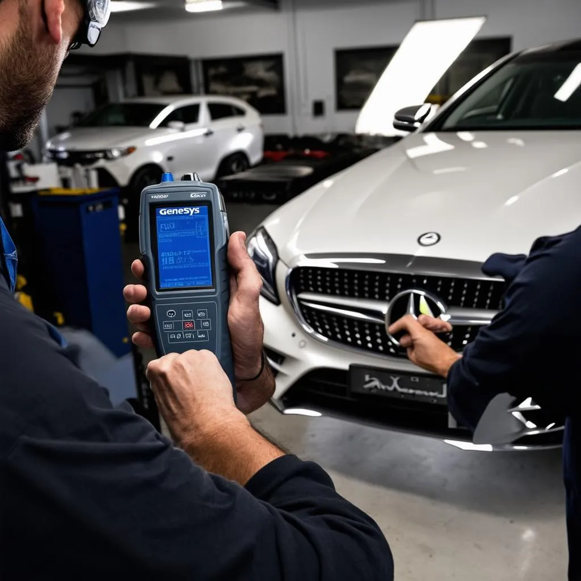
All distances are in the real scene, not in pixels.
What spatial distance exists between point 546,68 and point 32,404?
9.92ft

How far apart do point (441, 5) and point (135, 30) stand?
6.24m

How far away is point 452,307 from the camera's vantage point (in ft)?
6.24

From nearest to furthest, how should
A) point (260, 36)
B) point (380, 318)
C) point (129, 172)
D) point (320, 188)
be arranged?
point (380, 318), point (320, 188), point (129, 172), point (260, 36)

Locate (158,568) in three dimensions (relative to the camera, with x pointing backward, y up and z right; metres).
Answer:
(-0.46, -0.19, -0.09)

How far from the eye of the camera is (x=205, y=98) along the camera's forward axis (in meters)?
8.02

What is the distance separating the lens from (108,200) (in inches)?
132

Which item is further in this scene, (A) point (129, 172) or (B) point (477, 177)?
(A) point (129, 172)

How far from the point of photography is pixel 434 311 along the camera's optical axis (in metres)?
1.89

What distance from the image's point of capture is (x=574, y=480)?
42.0 inches

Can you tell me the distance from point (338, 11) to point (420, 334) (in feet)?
36.7

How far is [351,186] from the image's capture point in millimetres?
2395

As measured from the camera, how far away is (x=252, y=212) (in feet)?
19.8

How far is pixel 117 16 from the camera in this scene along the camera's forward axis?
1245 cm

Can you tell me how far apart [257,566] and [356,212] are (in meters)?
1.76

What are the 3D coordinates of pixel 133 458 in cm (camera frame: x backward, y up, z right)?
(-47, -11, -11)

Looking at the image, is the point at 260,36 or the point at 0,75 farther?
the point at 260,36

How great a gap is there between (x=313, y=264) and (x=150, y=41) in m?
12.9

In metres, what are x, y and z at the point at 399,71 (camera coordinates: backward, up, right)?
(-6.50, 2.09, 1.04)

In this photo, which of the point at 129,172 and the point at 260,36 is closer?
the point at 129,172

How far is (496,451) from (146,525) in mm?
2054

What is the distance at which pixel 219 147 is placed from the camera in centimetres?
802

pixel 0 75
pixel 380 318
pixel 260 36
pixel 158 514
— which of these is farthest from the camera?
pixel 260 36
